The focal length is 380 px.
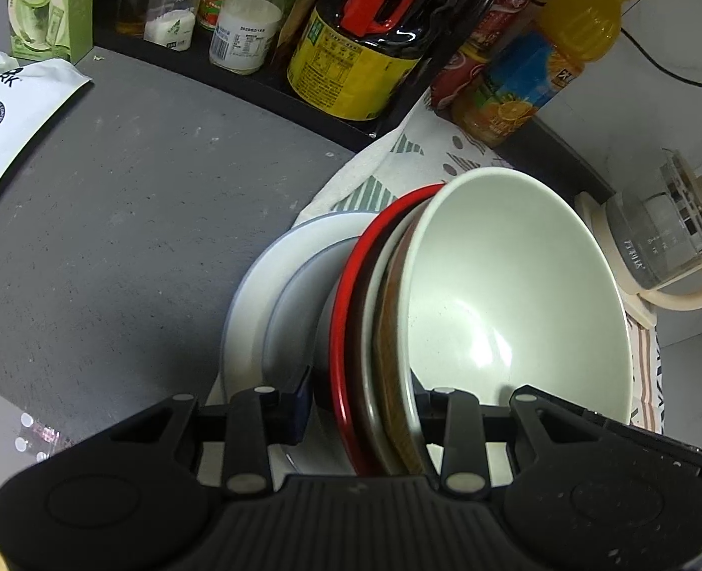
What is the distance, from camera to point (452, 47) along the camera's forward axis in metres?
0.211

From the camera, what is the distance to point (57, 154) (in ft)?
0.675

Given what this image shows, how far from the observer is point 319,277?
0.664ft

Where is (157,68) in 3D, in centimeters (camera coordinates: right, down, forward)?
(-17.8, -19.9, 26.7)

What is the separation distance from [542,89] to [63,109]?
0.461 meters

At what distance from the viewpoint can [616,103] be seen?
370 mm

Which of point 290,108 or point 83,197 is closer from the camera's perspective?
point 83,197

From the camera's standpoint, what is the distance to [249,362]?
171 millimetres

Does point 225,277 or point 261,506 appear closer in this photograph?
point 261,506

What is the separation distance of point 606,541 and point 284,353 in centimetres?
15.8

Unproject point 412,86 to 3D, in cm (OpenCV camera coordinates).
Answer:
(4.6, -15.1, 25.2)

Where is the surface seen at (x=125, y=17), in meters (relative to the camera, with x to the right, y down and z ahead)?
(-0.217, -0.255, 0.238)

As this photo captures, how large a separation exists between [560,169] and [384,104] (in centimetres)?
32.8

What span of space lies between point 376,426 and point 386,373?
0.016 meters

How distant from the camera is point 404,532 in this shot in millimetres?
48

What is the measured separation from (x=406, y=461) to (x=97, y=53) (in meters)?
0.405

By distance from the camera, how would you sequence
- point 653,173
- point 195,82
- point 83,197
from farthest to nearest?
point 653,173 → point 195,82 → point 83,197

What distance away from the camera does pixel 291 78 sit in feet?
0.916

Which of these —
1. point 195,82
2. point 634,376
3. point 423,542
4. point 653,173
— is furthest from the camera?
point 634,376

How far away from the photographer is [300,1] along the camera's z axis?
24.7 cm

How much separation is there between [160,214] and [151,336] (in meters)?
0.084

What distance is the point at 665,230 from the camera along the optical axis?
329 millimetres

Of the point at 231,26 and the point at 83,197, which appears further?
the point at 231,26
